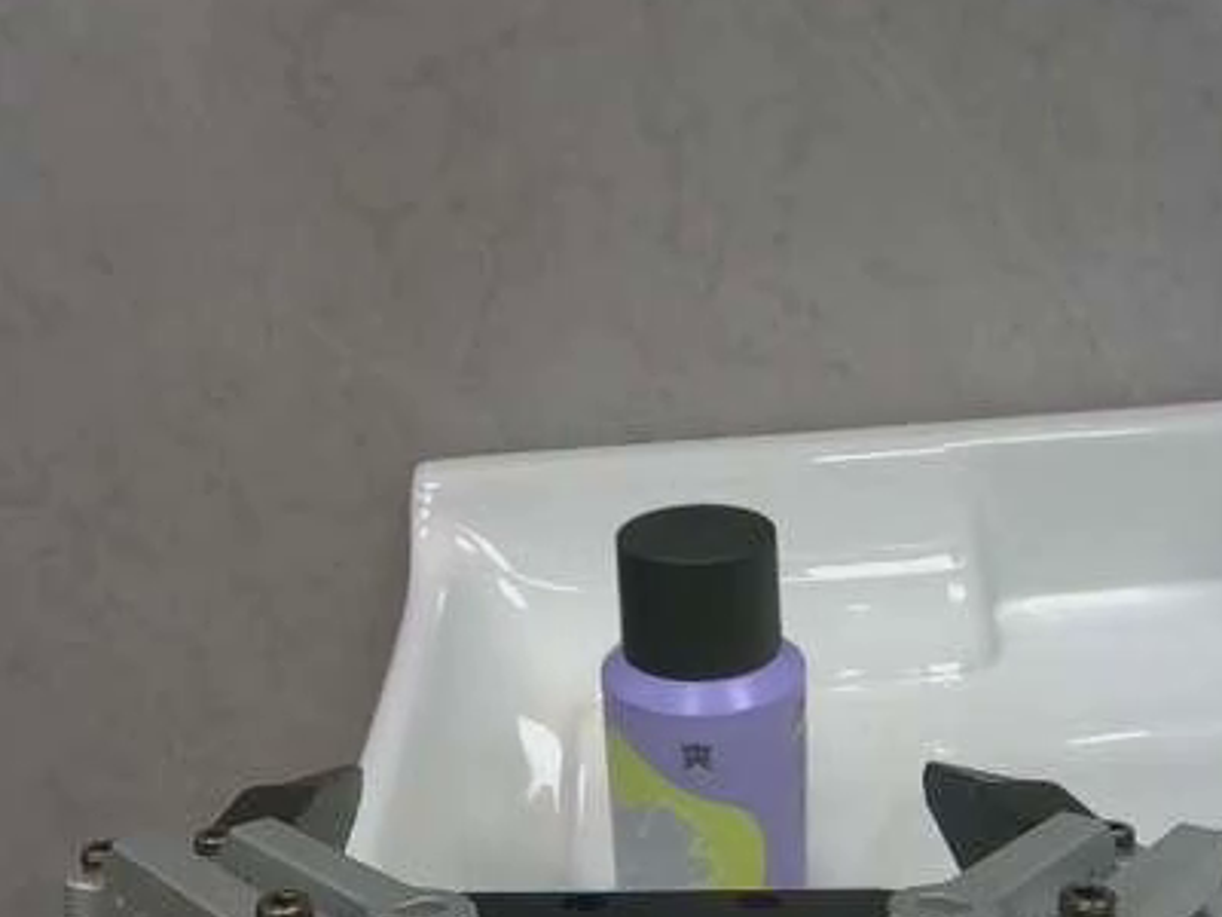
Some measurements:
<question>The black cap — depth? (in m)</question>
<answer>About 0.237 m.</answer>
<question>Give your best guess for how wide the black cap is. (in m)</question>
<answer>About 0.031 m.</answer>
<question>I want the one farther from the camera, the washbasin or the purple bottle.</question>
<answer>The washbasin.</answer>
